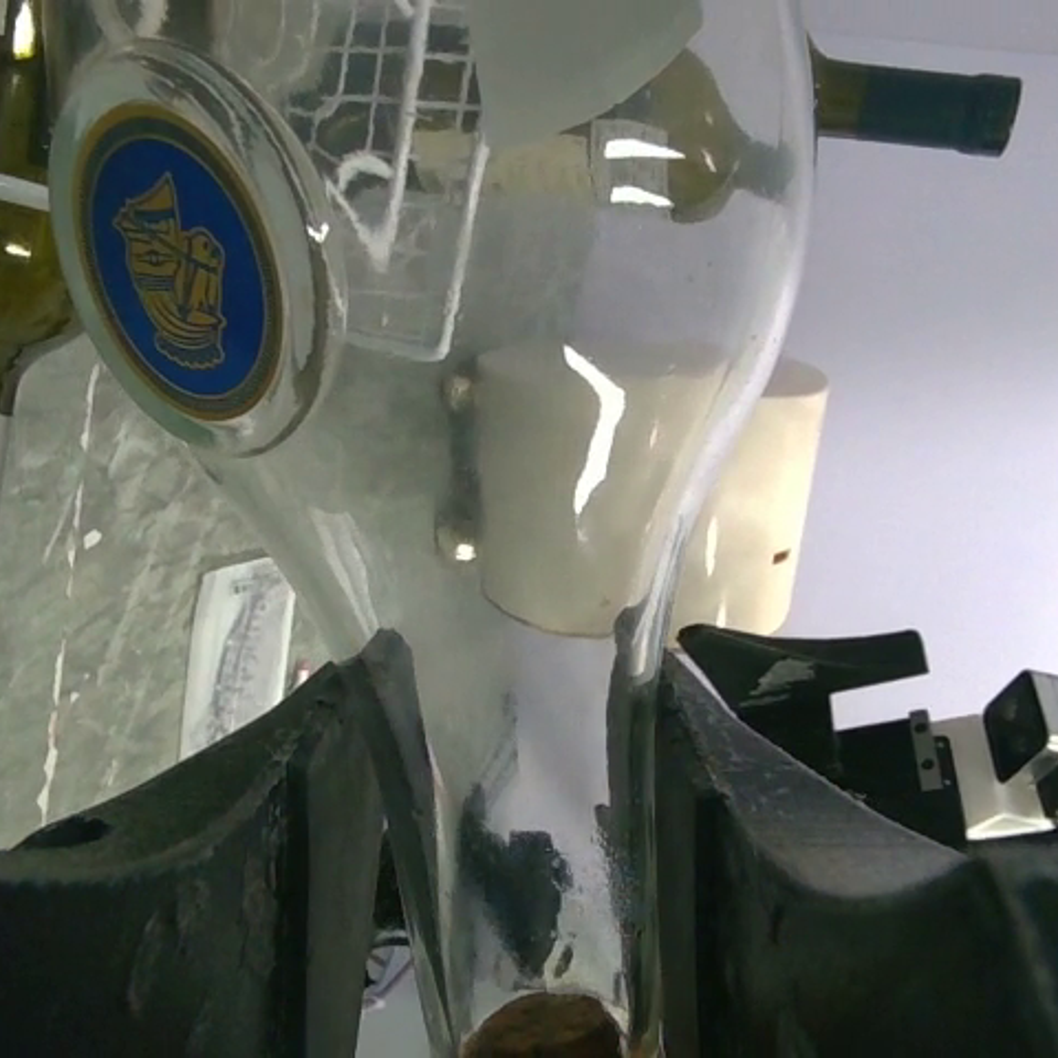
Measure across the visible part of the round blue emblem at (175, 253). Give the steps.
Real size ≈ 3.2 cm
Edges: (123, 109), (234, 416)
Size in the image = √((234 − 123)² + (416 − 109)²) = 326 px
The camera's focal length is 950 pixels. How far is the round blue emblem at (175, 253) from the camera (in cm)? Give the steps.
Depth = focal length × real size / size in the image = 950 × 3.2 / 326 = 9.3 cm
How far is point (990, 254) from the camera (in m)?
0.850
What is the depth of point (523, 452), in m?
0.109
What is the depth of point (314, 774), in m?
0.089
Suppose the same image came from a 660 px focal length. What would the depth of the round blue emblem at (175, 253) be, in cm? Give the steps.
Depth = focal length × real size / size in the image = 660 × 3.2 / 326 = 6.5 cm
